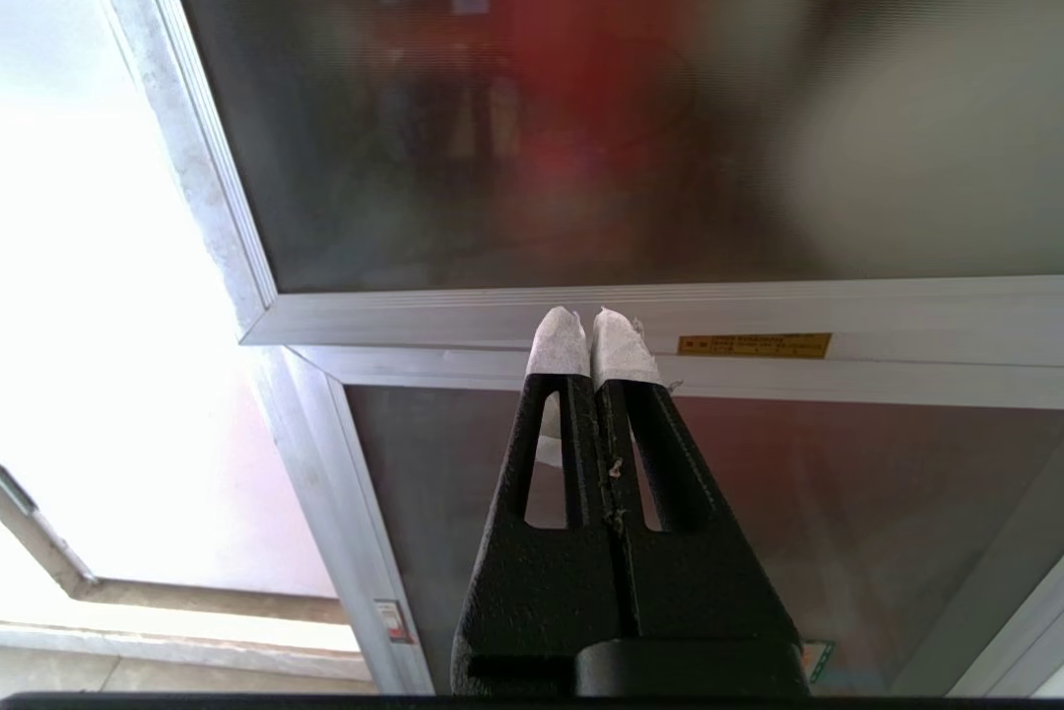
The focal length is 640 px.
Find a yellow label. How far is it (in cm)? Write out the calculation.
Pixel: (753, 345)
Edges: (677, 349), (828, 345)
Apparent size = sqrt((828 - 677)^2 + (349 - 345)^2) = 151 px
Real size ≈ 8.8 cm
Depth = focal length * real size / apparent size = 640 * 8.8 / 151 = 37.3 cm
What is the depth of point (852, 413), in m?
0.40
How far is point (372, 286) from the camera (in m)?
0.39
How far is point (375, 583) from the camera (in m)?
0.59
